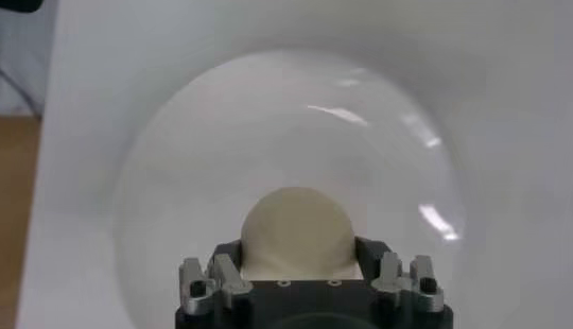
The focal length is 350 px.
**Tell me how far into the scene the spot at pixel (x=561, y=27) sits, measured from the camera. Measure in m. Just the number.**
0.379

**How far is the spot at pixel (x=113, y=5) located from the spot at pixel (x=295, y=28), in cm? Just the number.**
16.1

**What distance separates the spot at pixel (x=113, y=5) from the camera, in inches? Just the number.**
11.8

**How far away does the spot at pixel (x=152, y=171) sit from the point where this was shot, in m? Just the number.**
0.293

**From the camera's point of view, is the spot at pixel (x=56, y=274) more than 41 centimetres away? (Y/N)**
N

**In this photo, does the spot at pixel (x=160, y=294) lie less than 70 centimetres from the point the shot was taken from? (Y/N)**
Y

